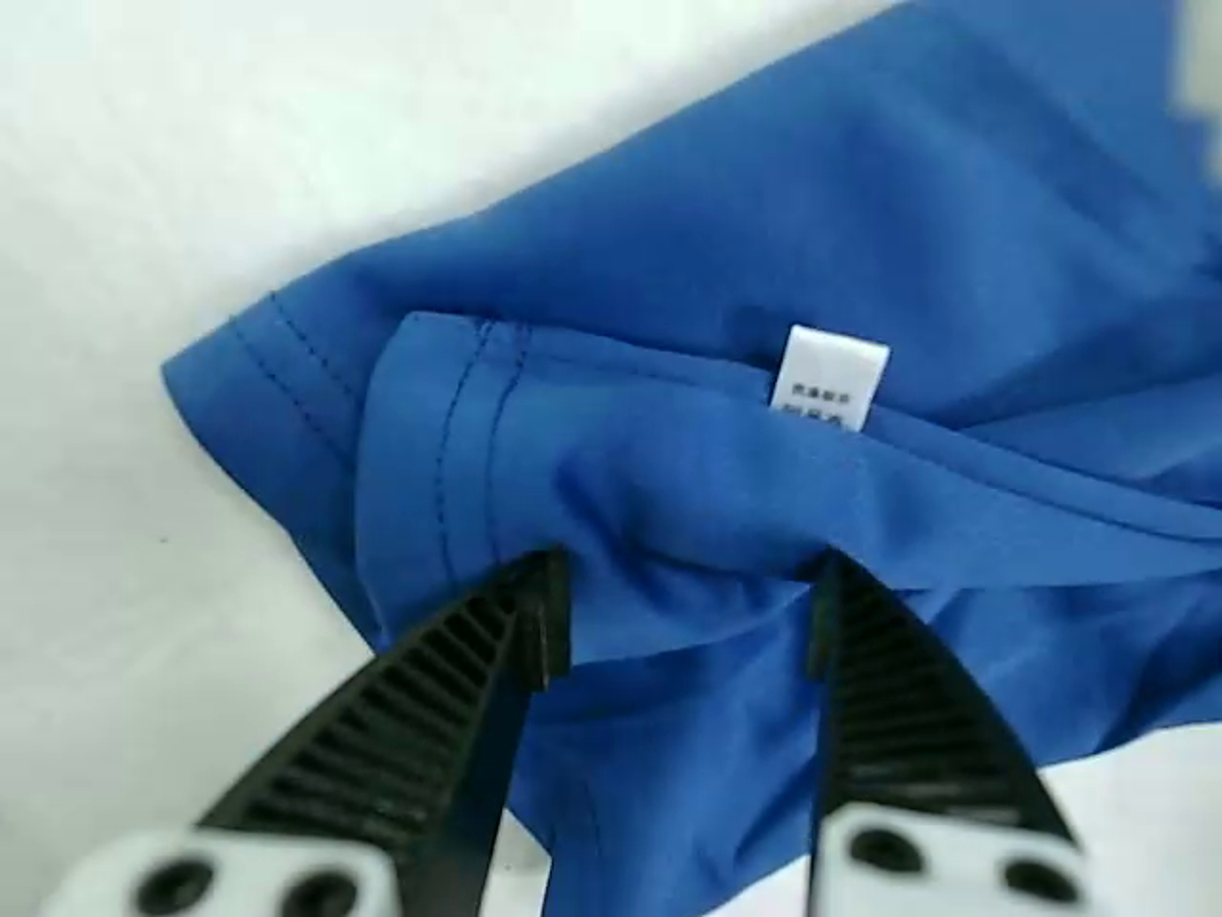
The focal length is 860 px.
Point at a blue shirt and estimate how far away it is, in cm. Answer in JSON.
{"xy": [993, 230], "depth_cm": 12.8}
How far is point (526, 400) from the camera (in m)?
0.129
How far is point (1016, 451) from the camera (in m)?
0.140
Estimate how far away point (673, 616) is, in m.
0.139
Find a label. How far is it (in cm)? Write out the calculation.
Location: (831, 377)
Opposite edges: (782, 363), (875, 390)
Apparent span = √((875 − 782)² + (390 − 363)²) = 97 px
True span ≈ 1.5 cm
Distance = focal length × true span ÷ apparent span = 860 × 1.5 ÷ 97 = 13.3 cm
